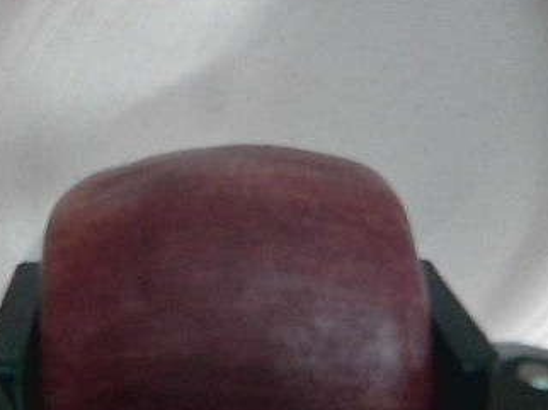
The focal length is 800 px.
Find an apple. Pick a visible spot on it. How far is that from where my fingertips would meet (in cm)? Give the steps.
Where the fingertips would meet: pixel (222, 300), depth ≈ 15.9 cm
Apple: pixel (237, 335), depth ≈ 11.6 cm
Forward = object depth − fingertip depth = 11.6 − 15.9 = -4.3 cm
Right of the fingertips ≈ -0.1 cm
Down from the fingertips ≈ -0.5 cm
Total distance = √(forward² + right² + down²) = √((-4.3)² + (-0.1)² + (-0.5)²) = 4.3 cm
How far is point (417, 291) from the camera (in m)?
0.12
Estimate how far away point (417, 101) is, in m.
0.20
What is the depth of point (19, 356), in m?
0.12
